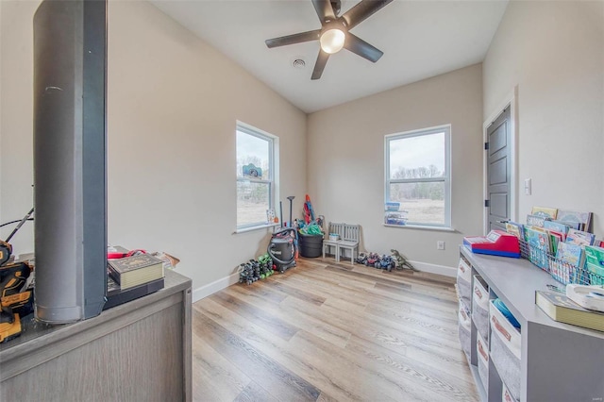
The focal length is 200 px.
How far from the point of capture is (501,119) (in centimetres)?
204

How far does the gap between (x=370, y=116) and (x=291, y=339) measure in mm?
3306

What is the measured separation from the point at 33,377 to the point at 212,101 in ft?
8.10

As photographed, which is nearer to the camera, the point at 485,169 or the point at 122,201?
the point at 122,201

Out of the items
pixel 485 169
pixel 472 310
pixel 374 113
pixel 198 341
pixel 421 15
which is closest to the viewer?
pixel 472 310

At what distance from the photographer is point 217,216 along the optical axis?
2.40 m

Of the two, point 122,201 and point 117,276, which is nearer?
point 117,276

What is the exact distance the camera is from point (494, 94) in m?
2.14

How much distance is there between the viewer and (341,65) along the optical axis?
2.59m

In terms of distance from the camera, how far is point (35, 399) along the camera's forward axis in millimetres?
511

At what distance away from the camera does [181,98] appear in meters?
2.04

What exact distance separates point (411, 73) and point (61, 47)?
3.38 m

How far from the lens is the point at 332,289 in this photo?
7.90ft

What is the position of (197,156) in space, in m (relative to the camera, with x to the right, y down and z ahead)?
(-1.15, -0.49, 2.19)

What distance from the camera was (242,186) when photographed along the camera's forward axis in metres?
2.84

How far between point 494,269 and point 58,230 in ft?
5.74

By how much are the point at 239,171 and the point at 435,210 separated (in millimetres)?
2921

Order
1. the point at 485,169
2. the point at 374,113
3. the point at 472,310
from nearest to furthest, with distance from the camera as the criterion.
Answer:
the point at 472,310 → the point at 485,169 → the point at 374,113

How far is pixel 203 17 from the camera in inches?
76.8

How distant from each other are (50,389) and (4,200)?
1400mm

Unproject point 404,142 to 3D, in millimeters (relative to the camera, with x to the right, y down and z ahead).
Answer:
(1618, -917, 3150)

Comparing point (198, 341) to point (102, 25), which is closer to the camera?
point (102, 25)

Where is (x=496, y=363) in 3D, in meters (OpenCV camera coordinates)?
(0.86, 0.72, 0.88)
